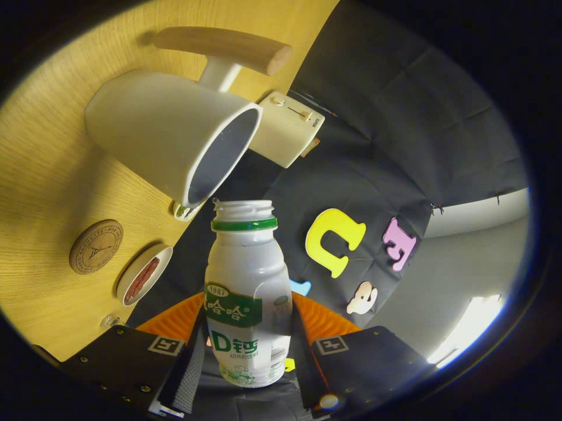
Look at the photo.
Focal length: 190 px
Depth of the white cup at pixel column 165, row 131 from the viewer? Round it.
7 centimetres
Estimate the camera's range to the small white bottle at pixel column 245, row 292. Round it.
9 centimetres
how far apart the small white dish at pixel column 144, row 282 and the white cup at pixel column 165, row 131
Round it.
44 centimetres
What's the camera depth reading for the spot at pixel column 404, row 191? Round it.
94 centimetres
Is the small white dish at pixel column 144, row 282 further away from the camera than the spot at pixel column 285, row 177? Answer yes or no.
no
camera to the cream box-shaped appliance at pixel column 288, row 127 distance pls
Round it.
40 centimetres
